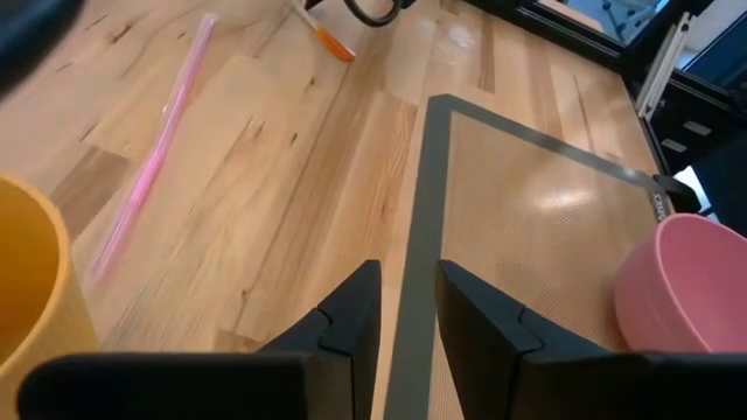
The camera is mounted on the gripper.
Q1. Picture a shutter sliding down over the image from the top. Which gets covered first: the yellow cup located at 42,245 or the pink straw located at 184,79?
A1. the pink straw

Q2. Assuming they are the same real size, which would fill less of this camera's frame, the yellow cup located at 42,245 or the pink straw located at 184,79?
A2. the pink straw

